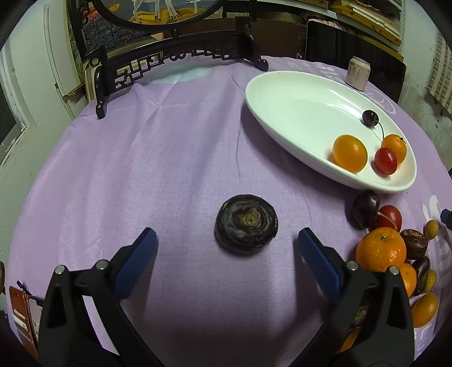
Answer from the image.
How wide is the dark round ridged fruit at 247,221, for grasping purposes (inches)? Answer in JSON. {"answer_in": 1.5}
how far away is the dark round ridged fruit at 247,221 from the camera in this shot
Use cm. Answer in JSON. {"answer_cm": 10.3}
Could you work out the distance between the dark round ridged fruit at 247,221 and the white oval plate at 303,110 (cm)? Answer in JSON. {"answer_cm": 19.2}
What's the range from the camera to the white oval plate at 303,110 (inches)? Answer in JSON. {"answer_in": 8.4}
